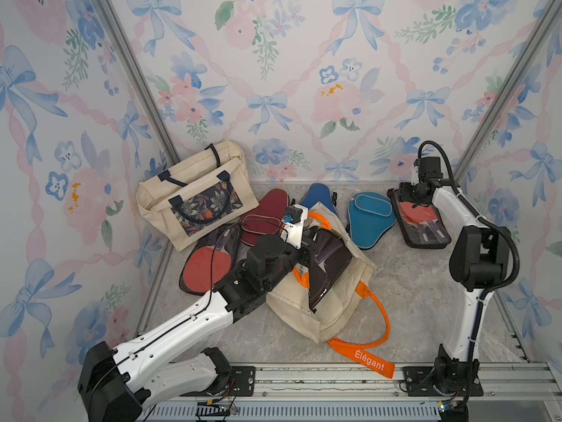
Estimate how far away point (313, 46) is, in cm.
84.7
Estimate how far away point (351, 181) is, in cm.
126.5
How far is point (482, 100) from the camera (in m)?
0.971
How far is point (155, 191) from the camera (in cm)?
92.3
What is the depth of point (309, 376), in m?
0.773
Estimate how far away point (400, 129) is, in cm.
106.4
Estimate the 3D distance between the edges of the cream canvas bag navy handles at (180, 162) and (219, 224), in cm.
26.1
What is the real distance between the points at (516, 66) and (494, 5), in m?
0.205
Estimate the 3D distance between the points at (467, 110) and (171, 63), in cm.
101.6
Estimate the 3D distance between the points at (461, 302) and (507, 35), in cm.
77.8
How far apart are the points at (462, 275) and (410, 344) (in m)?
0.346
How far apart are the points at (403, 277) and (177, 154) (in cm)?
98.4
